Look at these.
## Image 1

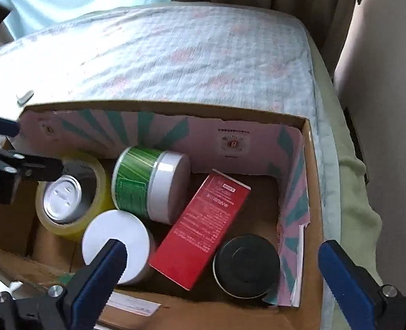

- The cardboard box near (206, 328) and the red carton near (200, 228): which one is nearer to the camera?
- the cardboard box
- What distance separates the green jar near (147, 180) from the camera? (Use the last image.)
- 0.19 m
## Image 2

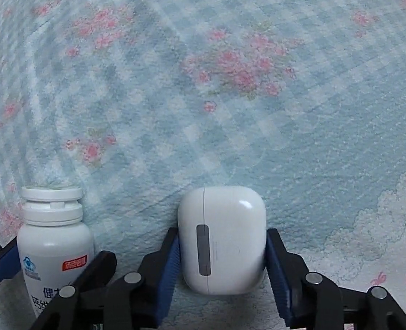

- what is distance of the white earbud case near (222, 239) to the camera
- 0.10 m
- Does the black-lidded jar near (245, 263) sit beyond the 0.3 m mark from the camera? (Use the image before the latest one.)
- no
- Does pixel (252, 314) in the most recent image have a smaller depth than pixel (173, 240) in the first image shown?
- yes
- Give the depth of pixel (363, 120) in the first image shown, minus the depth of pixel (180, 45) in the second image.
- 0.33 m
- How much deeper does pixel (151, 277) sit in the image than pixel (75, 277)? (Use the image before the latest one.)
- 0.12 m
